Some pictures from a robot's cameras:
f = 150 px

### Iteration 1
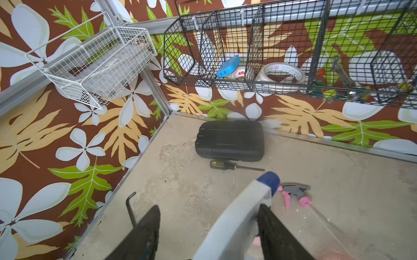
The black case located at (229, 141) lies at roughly 21in from the camera.
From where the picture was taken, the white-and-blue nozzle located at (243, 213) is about 3in away.

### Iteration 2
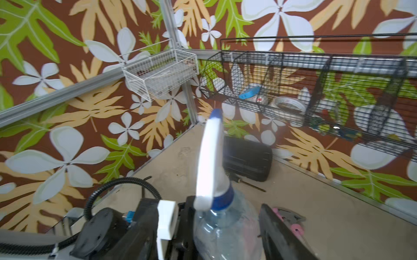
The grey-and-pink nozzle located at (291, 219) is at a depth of 18in.
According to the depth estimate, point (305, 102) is 18in from the camera.
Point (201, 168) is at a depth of 5in.

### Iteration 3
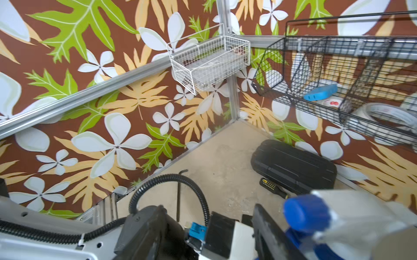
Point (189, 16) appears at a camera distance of 21in.
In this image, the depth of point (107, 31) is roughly 17in.
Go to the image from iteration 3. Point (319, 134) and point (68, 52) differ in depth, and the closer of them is point (68, 52).
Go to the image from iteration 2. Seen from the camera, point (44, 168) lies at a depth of 20in.
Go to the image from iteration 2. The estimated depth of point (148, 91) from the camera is 20in.
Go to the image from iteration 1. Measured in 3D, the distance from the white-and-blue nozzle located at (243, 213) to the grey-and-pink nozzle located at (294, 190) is 17in.
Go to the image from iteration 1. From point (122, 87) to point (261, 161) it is 20in.
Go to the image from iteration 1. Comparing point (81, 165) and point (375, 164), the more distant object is point (81, 165).
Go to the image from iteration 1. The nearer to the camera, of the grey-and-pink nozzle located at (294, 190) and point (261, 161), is the grey-and-pink nozzle located at (294, 190).
